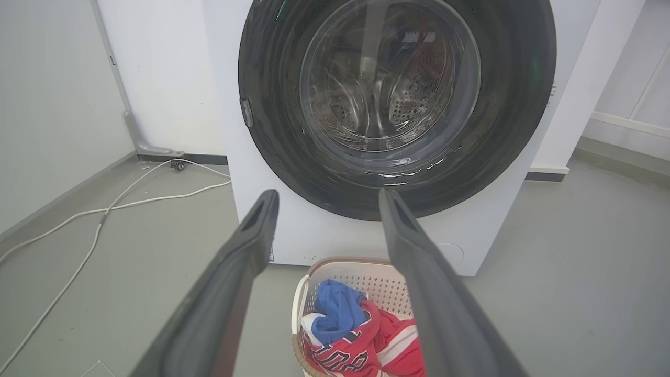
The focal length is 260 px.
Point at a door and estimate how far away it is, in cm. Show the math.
Position in the image: (272, 105)
Edges: (242, 110), (543, 110)
Span in the image = 543 − 242 = 301 px
True span ≈ 48.8 cm
Depth = focal length × true span / span in the image = 260 × 48.8 / 301 = 42.2 cm
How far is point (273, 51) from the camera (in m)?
0.400
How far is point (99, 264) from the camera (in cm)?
71.4
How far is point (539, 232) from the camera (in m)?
0.871
